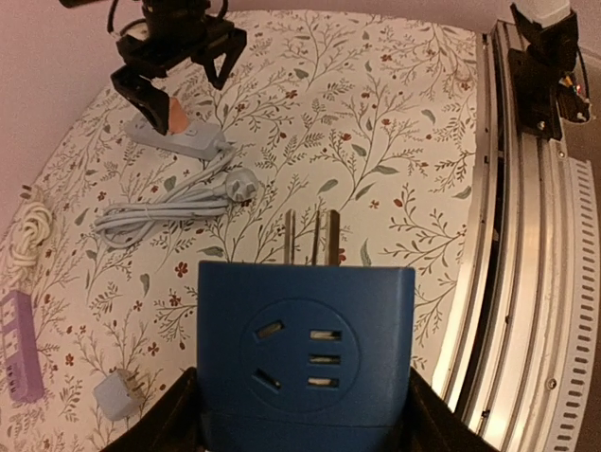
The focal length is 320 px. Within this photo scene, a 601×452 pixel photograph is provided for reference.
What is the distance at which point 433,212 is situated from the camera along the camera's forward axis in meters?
0.317

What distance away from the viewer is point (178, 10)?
21.8cm

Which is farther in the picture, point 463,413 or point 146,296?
point 146,296

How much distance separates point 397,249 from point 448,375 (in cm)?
13.1

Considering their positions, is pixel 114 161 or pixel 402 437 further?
pixel 114 161

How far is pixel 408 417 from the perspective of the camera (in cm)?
7.6

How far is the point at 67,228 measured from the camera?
0.399 metres

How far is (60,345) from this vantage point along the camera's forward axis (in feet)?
1.040

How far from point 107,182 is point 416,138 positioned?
437 millimetres

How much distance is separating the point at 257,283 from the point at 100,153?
0.514 metres

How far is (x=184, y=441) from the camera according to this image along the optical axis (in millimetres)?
73

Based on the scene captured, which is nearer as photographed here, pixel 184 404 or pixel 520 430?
pixel 184 404

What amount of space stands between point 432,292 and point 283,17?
1.869 feet

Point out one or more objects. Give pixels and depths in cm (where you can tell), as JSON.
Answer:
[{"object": "blue cube adapter", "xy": [306, 353], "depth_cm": 7.6}, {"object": "purple power strip", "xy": [17, 344]}, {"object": "small grey adapter", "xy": [116, 396], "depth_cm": 25.5}, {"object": "metal rail", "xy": [528, 235], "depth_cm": 28.5}]

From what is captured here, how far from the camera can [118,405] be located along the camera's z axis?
0.823ft

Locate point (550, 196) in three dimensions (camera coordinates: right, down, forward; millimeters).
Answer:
(290, -33, 297)

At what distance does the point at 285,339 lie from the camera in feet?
0.255

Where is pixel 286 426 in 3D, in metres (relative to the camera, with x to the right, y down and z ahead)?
(-0.004, 0.053, 0.074)
